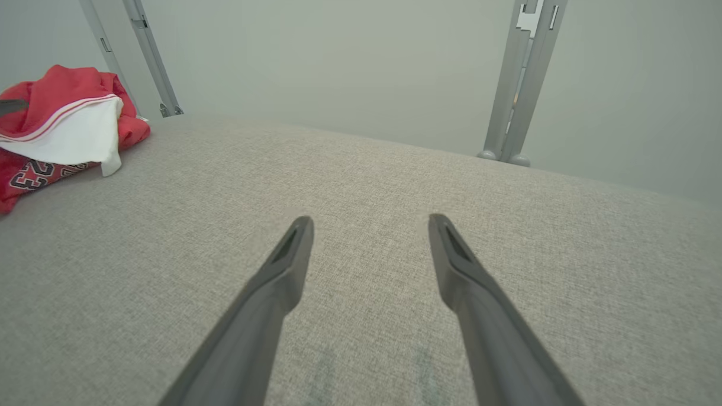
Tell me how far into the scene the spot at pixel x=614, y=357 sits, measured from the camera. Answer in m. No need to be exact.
0.14

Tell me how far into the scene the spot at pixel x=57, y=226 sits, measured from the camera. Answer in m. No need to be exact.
0.25

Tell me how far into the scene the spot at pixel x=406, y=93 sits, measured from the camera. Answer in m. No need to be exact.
0.62

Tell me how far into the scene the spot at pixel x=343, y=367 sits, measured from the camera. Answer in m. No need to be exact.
0.15

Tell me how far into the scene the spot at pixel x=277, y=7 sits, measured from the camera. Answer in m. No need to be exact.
0.64

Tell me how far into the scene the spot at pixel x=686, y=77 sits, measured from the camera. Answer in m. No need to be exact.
0.41

